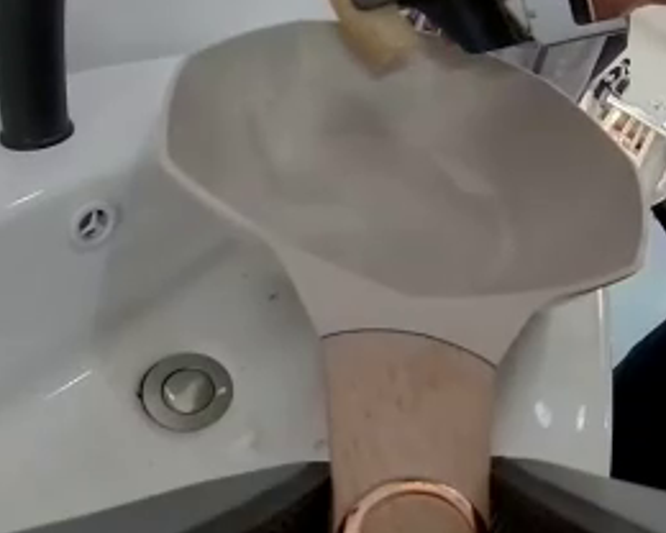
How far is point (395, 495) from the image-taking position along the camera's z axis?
0.08 meters

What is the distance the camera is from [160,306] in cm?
28.8

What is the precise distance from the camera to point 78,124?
8.96 inches

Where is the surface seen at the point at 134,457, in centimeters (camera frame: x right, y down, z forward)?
(-12.6, 11.7, 22.0)

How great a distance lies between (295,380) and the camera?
0.27 metres

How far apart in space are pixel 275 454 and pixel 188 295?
5.50 inches

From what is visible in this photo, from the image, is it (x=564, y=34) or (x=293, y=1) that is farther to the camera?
(x=293, y=1)

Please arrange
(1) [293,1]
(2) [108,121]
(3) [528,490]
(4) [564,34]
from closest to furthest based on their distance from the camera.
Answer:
1. (3) [528,490]
2. (4) [564,34]
3. (2) [108,121]
4. (1) [293,1]

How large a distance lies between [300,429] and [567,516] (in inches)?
8.44

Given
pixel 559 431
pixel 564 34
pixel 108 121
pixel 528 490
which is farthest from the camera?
pixel 108 121

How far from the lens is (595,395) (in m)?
0.16

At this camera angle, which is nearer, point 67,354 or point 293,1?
point 67,354

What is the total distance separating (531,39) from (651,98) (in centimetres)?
312.9

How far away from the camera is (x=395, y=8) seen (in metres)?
0.25

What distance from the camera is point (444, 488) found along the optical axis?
8.0cm

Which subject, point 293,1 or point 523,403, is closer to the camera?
point 523,403

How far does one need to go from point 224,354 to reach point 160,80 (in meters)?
0.22

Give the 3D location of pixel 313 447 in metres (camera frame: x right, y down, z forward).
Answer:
(-0.015, 0.117, 0.240)

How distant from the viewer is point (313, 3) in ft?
1.38

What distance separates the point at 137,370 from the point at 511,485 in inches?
10.12

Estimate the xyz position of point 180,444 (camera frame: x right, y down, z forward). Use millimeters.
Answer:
(-99, 112, 232)

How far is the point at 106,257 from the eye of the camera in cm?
23.4

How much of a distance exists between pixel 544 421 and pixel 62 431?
279 mm
